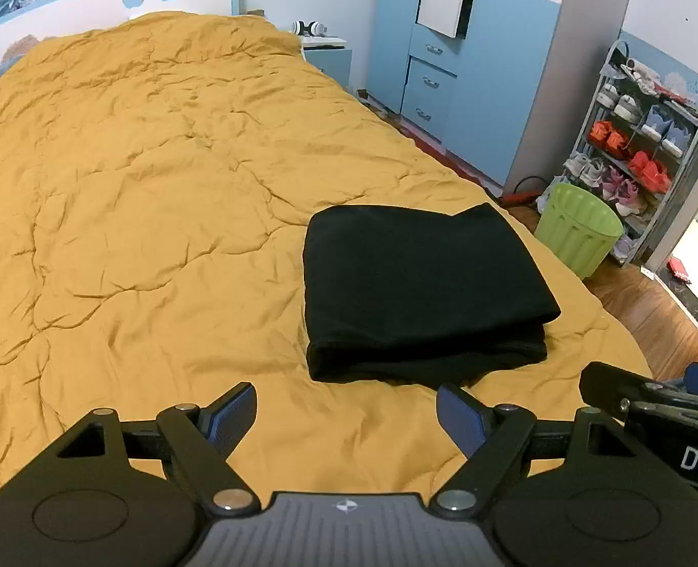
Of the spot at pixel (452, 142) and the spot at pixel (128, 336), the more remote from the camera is the spot at pixel (452, 142).
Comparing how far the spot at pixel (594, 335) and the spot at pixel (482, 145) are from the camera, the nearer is the spot at pixel (594, 335).
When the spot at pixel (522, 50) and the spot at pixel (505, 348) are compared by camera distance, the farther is the spot at pixel (522, 50).
